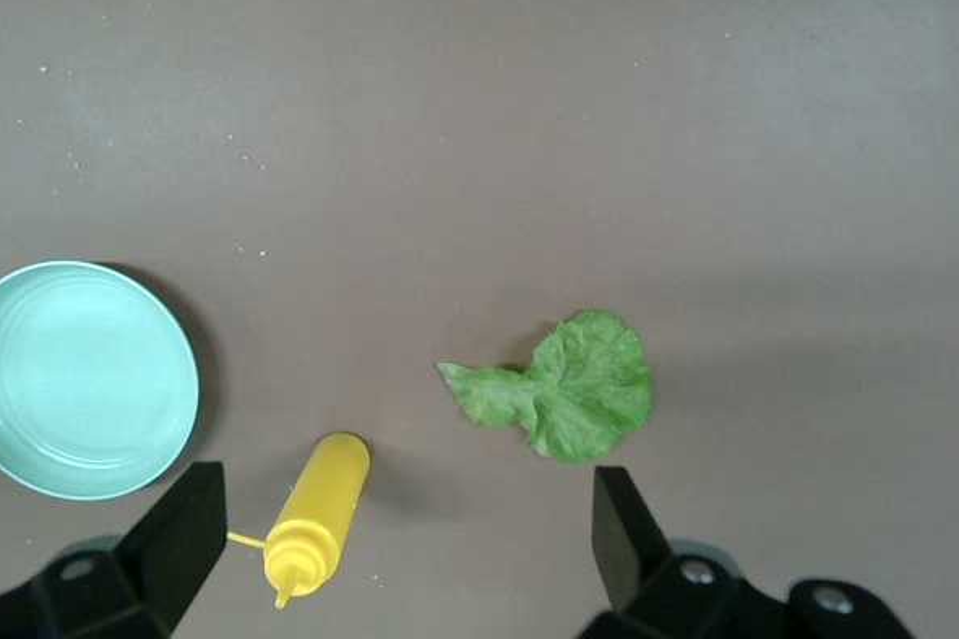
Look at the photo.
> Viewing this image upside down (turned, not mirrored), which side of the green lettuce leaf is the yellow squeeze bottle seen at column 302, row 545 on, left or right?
right
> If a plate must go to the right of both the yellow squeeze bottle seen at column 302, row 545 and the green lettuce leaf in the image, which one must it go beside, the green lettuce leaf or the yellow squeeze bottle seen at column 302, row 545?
the green lettuce leaf
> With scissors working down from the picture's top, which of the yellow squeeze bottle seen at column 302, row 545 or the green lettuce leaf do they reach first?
the green lettuce leaf
